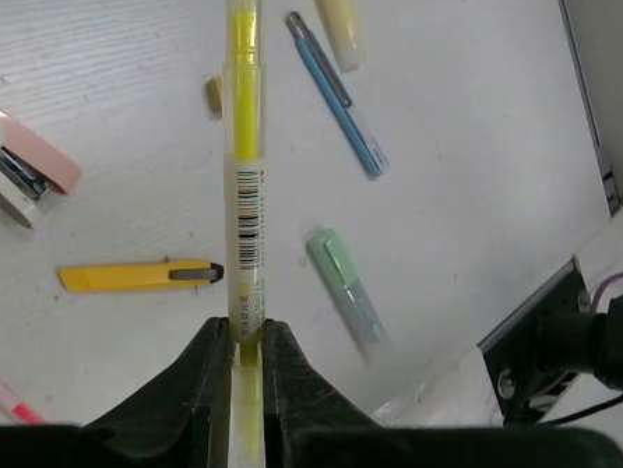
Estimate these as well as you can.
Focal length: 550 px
What distance separates point x=619, y=204 from the camera? about 754 mm
How far off is point x=95, y=229 from whoever took this picture? about 316 mm
Distance of point x=409, y=348 from the lens? about 475 mm
What distance is point x=525, y=140 from the camera at? about 607 mm
